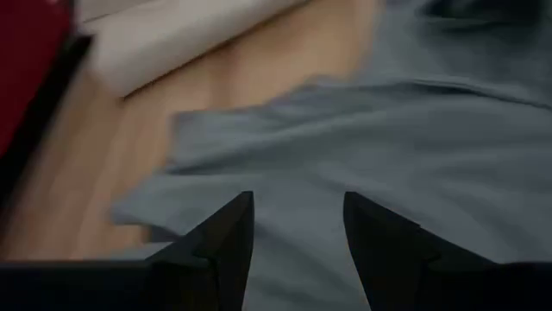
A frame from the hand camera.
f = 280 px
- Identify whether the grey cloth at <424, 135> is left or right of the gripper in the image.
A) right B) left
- A
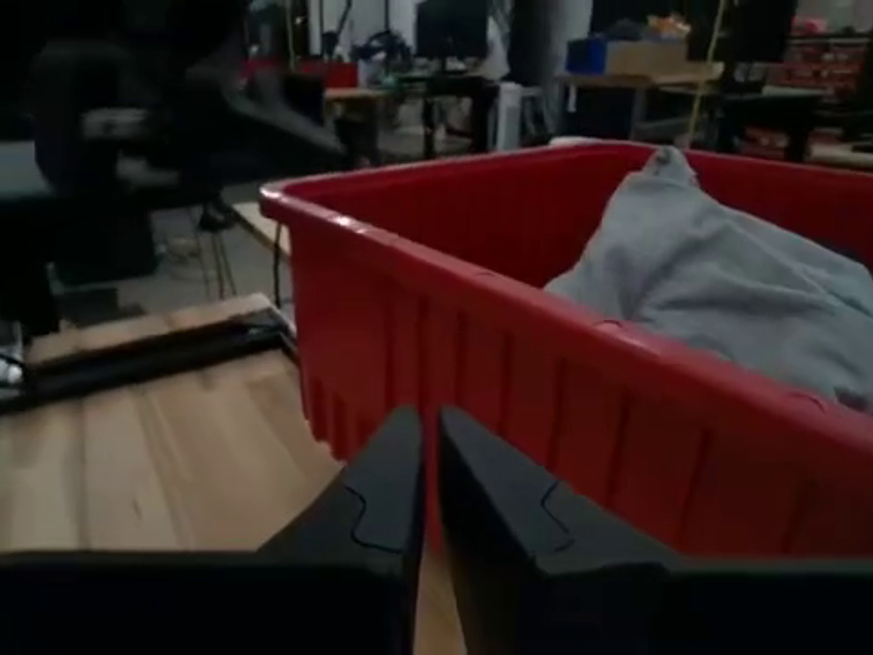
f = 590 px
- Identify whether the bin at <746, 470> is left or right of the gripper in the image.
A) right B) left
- A
